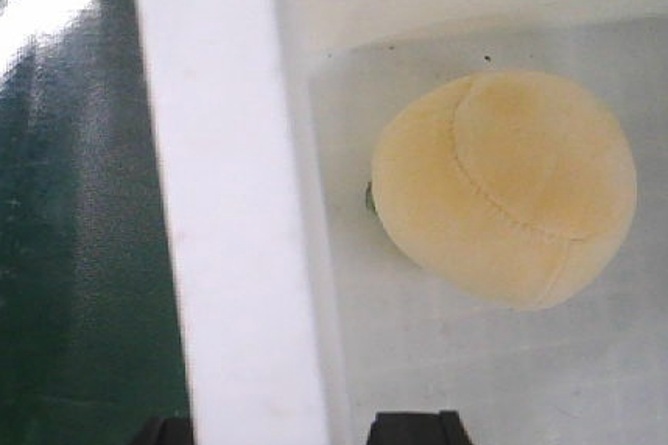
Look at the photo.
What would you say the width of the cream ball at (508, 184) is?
Approx. 8.4 centimetres
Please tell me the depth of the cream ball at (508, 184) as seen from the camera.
Approx. 23.3 centimetres
